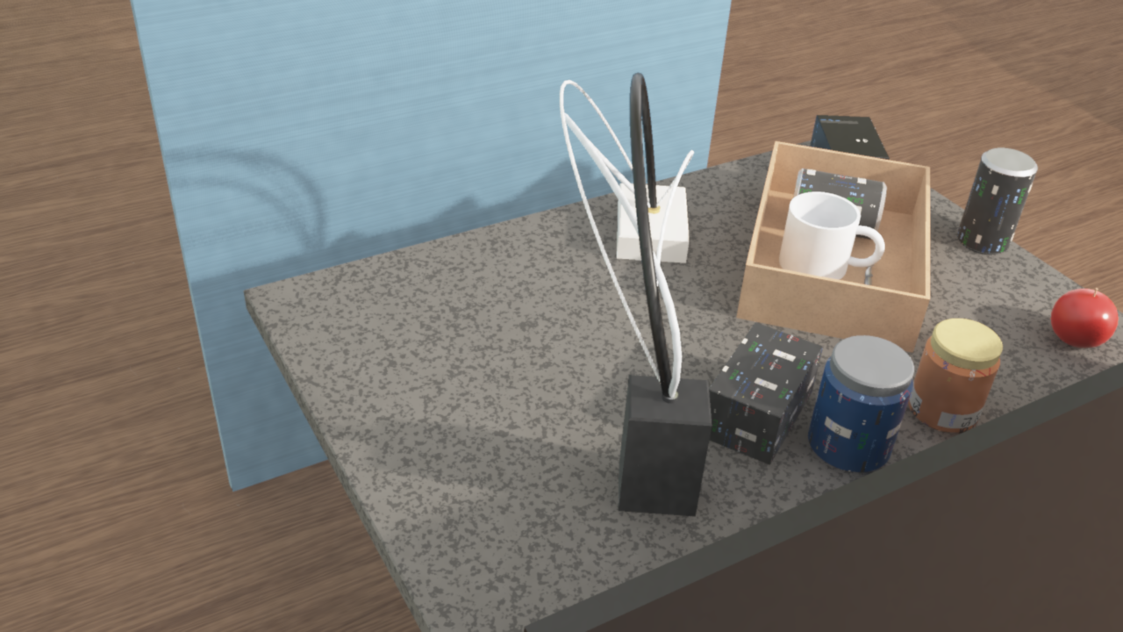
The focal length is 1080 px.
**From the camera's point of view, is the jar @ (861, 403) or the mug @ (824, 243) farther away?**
The mug

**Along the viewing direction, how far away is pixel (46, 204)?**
2.53 metres

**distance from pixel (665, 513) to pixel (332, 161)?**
0.83 metres

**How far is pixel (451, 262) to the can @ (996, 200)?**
0.67 metres

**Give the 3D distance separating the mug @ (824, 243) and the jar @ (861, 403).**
0.32 metres

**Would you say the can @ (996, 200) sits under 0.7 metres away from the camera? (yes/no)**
No

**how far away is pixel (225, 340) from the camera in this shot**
1.67 metres

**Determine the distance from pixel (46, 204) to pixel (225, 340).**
1.14 metres

